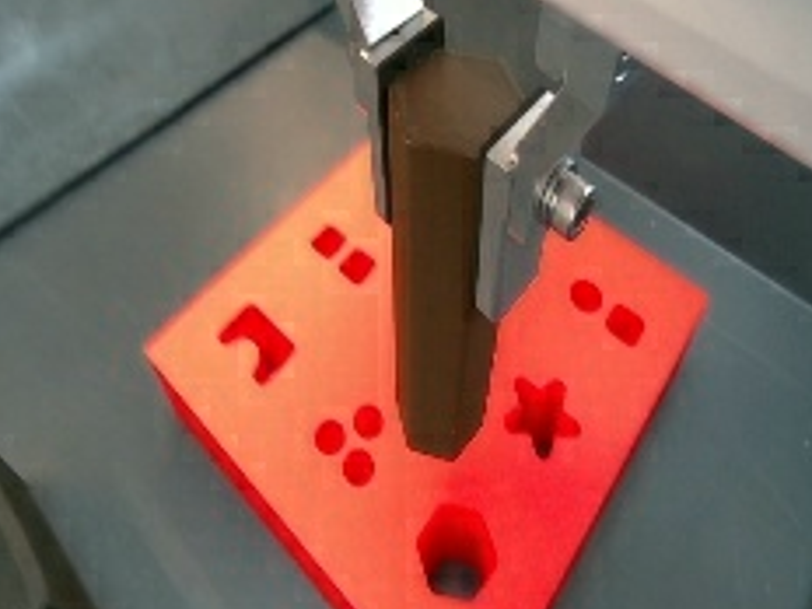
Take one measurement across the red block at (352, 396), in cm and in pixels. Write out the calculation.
Real size ≈ 23.5 cm
Opposite edges: (186, 309), (592, 524)
Size in the image = √((592 − 186)² + (524 − 309)²) = 459 px
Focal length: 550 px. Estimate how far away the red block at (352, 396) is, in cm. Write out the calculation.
Distance = focal length × real size ÷ size in the image = 550 × 23.5 ÷ 459 = 28.2 cm
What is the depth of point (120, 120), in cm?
45.5
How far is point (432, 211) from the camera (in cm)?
12.8
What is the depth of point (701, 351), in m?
0.36
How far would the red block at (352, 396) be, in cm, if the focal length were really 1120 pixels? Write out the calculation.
Distance = focal length × real size ÷ size in the image = 1120 × 23.5 ÷ 459 = 57.3 cm
